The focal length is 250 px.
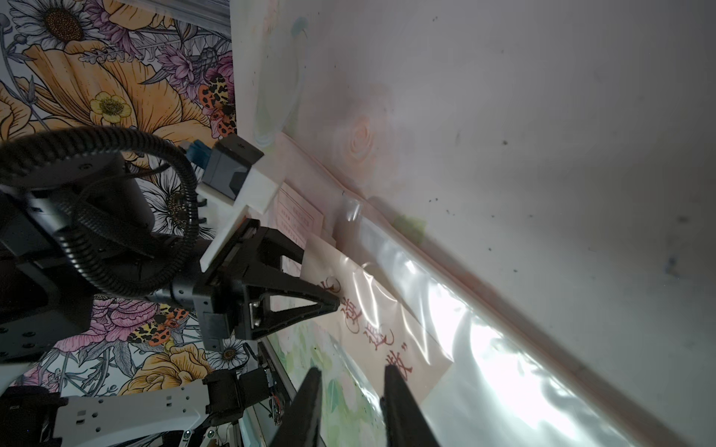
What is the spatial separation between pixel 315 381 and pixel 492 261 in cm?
10.9

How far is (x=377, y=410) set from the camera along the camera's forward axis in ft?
0.791

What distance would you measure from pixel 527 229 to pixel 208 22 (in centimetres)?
82.2

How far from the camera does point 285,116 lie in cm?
36.5

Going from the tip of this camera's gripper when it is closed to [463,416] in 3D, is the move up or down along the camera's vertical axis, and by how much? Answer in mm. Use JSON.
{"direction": "down", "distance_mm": 60}

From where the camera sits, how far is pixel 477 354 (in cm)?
14.7

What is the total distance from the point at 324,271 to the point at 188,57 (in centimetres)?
69.5

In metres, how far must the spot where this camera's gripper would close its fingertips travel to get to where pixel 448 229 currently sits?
0.102

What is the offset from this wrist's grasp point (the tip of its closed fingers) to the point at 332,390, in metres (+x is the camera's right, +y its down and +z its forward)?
(-0.025, 0.140, 0.231)

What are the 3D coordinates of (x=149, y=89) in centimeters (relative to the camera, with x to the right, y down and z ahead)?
(-47.4, -31.6, 58.8)

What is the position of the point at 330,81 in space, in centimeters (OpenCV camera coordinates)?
(-2.1, -14.5, 25.6)

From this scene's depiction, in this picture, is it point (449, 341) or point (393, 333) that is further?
point (393, 333)

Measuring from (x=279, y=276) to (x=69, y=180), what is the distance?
0.472 ft

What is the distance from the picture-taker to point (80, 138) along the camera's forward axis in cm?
11.9

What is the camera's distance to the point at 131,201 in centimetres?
18.6

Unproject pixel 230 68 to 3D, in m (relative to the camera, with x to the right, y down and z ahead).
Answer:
(-0.327, -0.416, 0.675)

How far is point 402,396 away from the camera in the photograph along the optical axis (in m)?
0.076

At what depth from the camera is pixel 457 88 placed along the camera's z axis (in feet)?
0.474

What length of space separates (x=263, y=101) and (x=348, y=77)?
27.7cm

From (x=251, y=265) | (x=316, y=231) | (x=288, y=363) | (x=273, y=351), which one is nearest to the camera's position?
(x=251, y=265)

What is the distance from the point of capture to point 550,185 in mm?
113

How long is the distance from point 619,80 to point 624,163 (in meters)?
0.029

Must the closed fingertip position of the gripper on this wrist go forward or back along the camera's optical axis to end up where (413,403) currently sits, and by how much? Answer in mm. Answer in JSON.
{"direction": "back", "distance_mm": 22}

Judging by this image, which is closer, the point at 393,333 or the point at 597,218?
the point at 597,218

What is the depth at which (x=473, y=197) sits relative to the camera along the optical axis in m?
0.143

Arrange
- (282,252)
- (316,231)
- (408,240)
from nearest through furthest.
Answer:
1. (408,240)
2. (282,252)
3. (316,231)

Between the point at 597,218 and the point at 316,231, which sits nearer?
the point at 597,218
